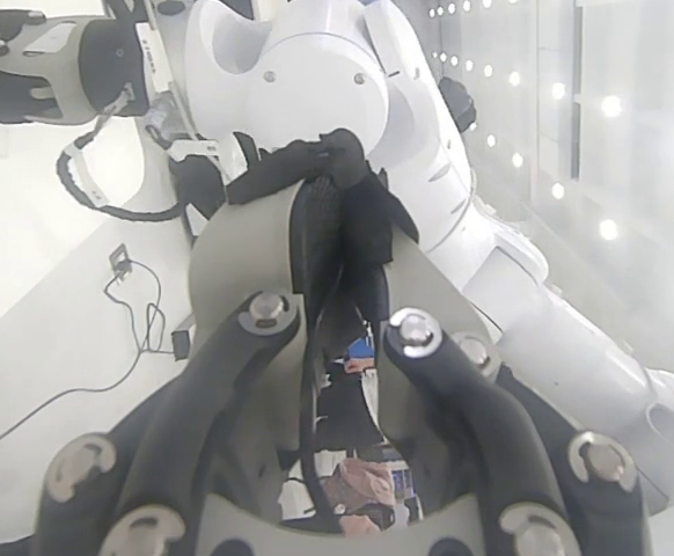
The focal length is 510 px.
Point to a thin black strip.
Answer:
[307,389]

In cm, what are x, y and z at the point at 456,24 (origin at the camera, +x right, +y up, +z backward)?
(163.6, 346.8, -646.7)

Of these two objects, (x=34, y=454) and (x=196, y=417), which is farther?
(x=34, y=454)

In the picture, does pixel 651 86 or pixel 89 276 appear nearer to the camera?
pixel 89 276

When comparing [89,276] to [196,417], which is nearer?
[196,417]

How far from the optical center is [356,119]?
0.846 feet

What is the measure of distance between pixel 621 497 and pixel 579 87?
6517 mm

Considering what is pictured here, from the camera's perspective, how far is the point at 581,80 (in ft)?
17.921

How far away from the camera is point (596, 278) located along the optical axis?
585.3 centimetres

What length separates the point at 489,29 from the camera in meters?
6.391

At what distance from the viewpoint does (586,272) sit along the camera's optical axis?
234.36 inches

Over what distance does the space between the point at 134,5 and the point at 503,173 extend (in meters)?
7.259

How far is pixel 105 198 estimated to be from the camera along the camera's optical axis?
556 millimetres

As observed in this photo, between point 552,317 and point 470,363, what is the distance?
0.374 meters

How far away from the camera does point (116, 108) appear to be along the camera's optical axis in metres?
0.282

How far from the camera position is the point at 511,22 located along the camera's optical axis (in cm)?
623.3

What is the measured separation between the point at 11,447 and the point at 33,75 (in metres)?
1.360

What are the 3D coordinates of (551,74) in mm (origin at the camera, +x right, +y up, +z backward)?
(2649, 2533, -5914)
